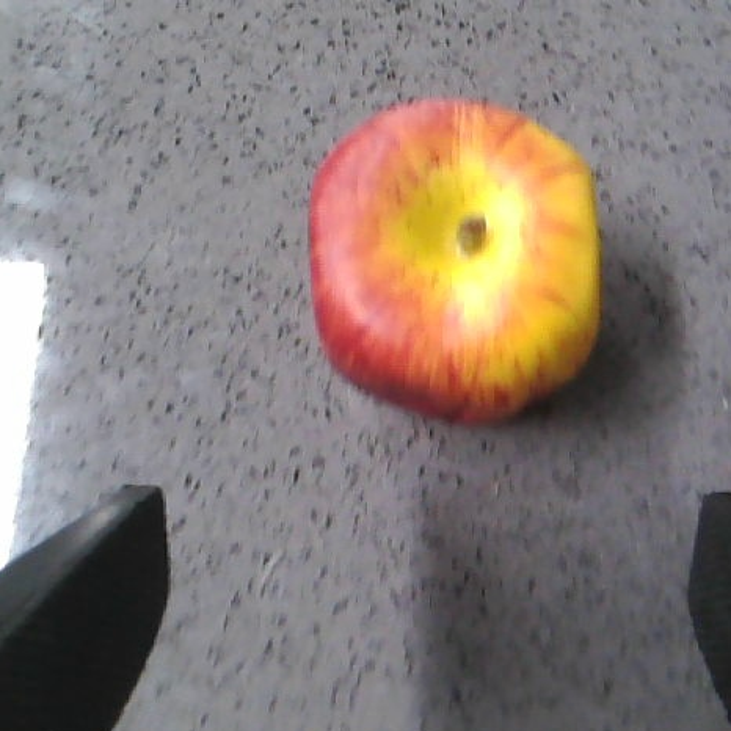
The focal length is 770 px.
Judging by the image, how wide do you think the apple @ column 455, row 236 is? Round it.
It measures about 0.06 m.
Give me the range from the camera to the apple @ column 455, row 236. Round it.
Estimated at 0.16 m.
